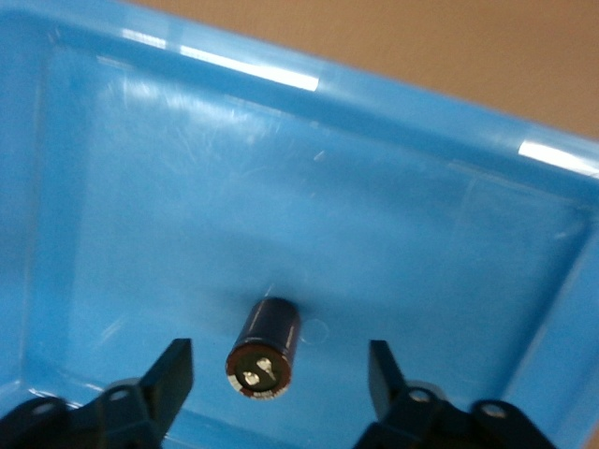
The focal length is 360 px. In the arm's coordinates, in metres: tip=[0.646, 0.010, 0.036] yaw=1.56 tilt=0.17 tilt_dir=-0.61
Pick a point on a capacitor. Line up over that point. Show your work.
Capacitor: at (260, 355)
Where the gripper would land: (279, 365)
Error right in the image ≈ -0.008 m
Error up in the image ≈ 0.008 m
Image right, in the arm's axes = (cos(yaw), sin(yaw)) = (cos(1.56), sin(1.56)) = (0.011, 1.000)
Image up, in the arm's axes = (-sin(yaw), cos(yaw)) = (-1.000, 0.011)
Move = error right · image right + error up · image up = -0.008 · (0.011, 1.000) + 0.008 · (-1.000, 0.011) = (-0.008, -0.008) m
Goal = tip + move = (0.646, 0.010) + (-0.008, -0.008) = (0.638, 0.002) m
Length of the move = √((-0.008)² + (-0.008)²) = 0.011 m
Lined up before moving (within 0.02 m)? 0.011 < 0.02, so yes
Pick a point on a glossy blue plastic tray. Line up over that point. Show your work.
Glossy blue plastic tray: at (194, 170)
Where the gripper would land: (279, 365)
Error right in the image ≈ -0.048 m
Error up in the image ≈ 0.085 m
Image right, in the arm's axes = (cos(yaw), sin(yaw)) = (cos(1.56), sin(1.56)) = (0.011, 1.000)
Image up, in the arm's axes = (-sin(yaw), cos(yaw)) = (-1.000, 0.011)
Move = error right · image right + error up · image up = -0.048 · (0.011, 1.000) + 0.085 · (-1.000, 0.011) = (-0.086, -0.047) m
Goal = tip + move = (0.646, 0.010) + (-0.086, -0.047) = (0.560, -0.037) m
Length of the move = √((-0.086)² + (-0.047)²) = 0.098 m
Lined up before moving (within 0.02 m)? 0.098 ≥ 0.02, so no
